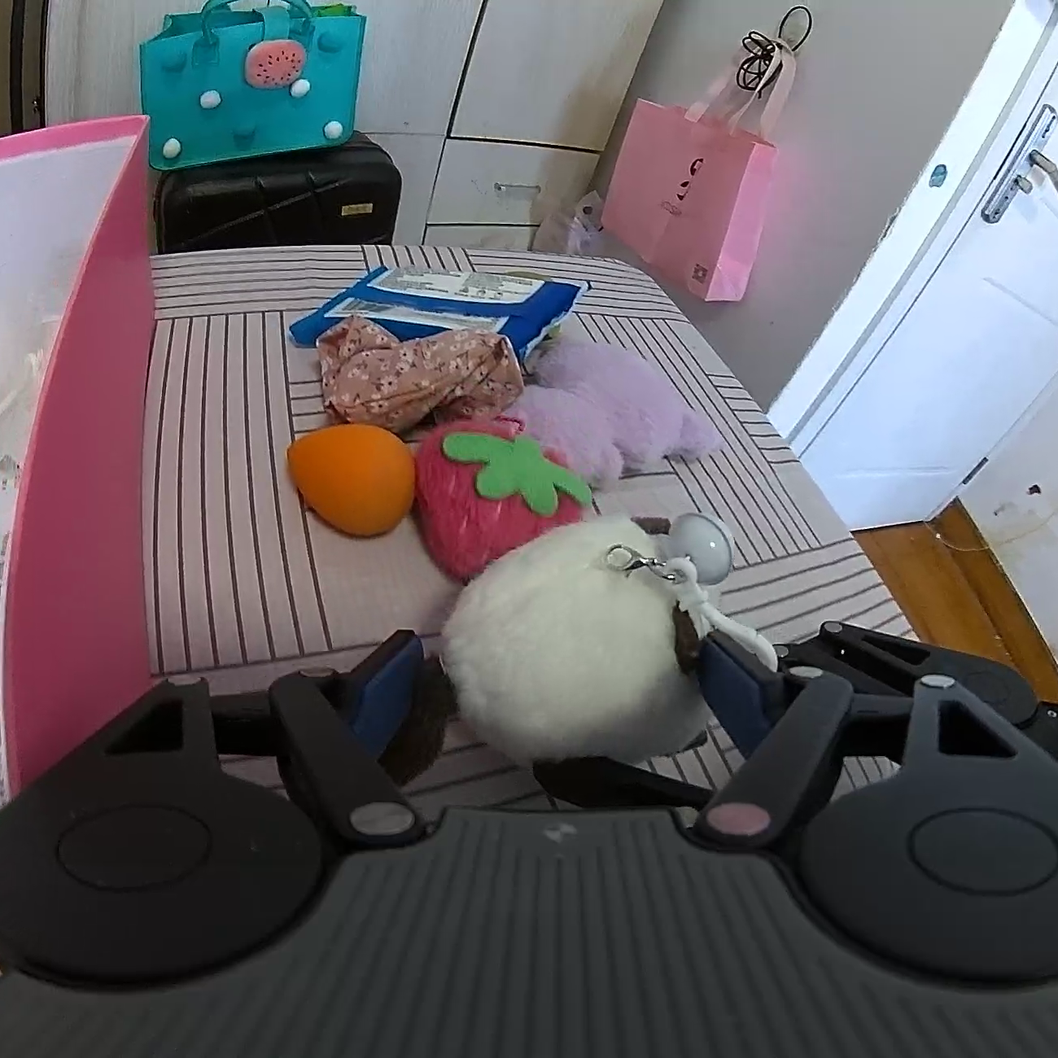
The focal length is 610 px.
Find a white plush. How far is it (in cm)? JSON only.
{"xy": [559, 648], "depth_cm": 14.3}
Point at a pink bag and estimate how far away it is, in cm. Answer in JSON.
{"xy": [690, 181], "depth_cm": 83.1}
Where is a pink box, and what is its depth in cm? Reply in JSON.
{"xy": [75, 233], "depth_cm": 20.1}
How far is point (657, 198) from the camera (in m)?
0.895
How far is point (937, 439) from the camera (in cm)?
113.7
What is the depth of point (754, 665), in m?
0.127
